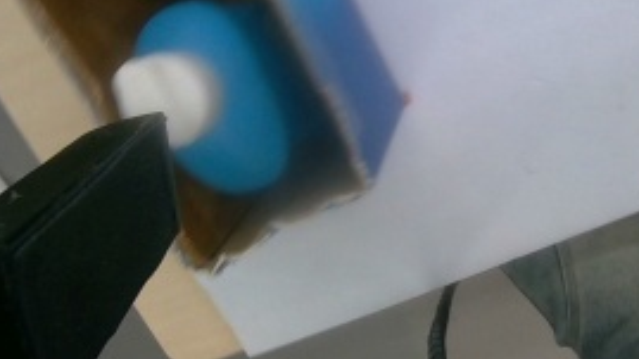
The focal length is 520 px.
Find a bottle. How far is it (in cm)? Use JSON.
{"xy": [210, 72], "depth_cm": 18.7}
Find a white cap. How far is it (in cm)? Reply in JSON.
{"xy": [162, 82], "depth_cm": 17.4}
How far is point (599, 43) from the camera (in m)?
0.34
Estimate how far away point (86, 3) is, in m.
0.24
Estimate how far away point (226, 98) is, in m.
0.19
